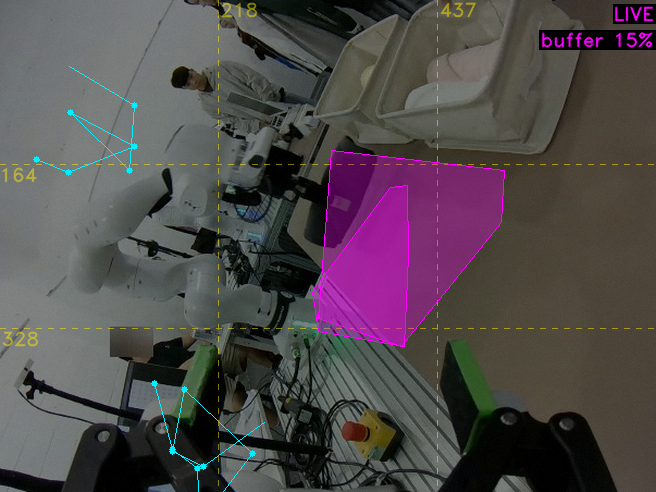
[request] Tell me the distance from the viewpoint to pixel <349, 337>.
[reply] ~0.98 m
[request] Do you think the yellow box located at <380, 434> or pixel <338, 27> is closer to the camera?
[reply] the yellow box located at <380, 434>
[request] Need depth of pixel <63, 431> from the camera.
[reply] ~2.18 m
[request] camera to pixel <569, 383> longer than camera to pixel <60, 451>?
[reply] no
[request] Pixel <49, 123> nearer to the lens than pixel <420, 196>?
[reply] no
